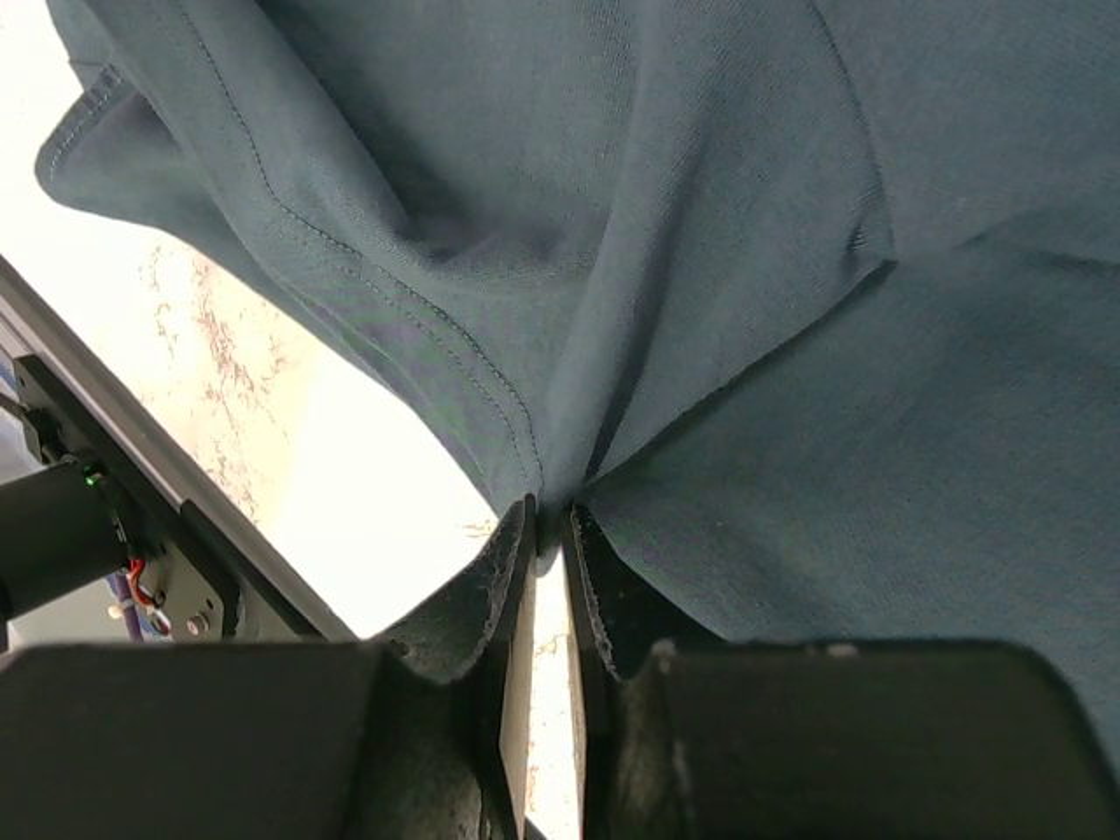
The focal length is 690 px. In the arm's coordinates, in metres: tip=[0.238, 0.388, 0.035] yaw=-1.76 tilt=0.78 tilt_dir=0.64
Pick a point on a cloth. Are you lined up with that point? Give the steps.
Cloth: pixel (840, 349)
Going straight down, the gripper lands at: (552, 513)
Error right in the image ≈ 0.051 m
Error up in the image ≈ 0.042 m
Image right, in the arm's axes = (cos(yaw), sin(yaw)) = (cos(-1.76), sin(-1.76)) = (-0.188, -0.982)
Image up, in the arm's axes = (-sin(yaw), cos(yaw)) = (0.982, -0.188)
Move = error right · image right + error up · image up = 0.051 · (-0.188, -0.982) + 0.042 · (0.982, -0.188) = (0.032, -0.058) m
Target = tip + move = (0.238, 0.388) + (0.032, -0.058) = (0.270, 0.330) m
Length of the move = √(0.032² + (-0.058)²) = 0.066 m
Lined up (within 0.02 m)? 0.066 ≥ 0.02, so no
